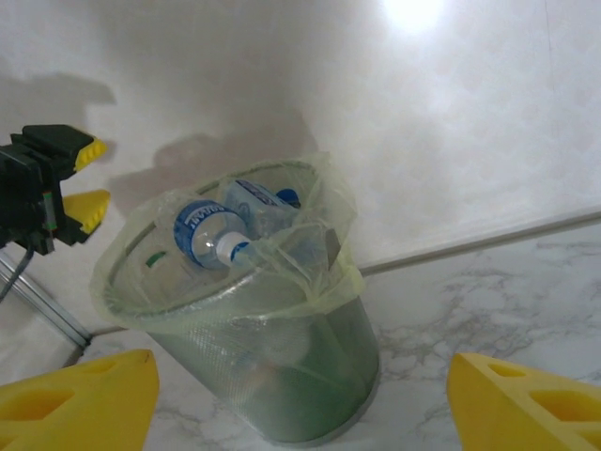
To put the bottle at (205, 229) dead centre, is aiming the camera a bit more to the right the correct fix? no
From the viewpoint of someone looking back toward the camera, is the bottle at (205, 229) on their left or right? right
